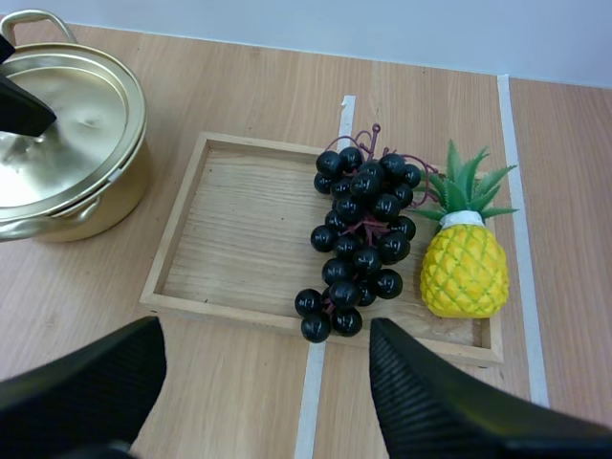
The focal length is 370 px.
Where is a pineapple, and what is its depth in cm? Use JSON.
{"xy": [464, 274], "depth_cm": 23.9}
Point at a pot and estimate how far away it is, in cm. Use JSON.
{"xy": [73, 181], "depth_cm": 25.4}
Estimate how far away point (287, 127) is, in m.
0.369
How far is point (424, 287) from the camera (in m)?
0.261
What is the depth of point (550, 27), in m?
0.351
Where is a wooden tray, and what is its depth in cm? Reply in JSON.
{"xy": [234, 260], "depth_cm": 29.9}
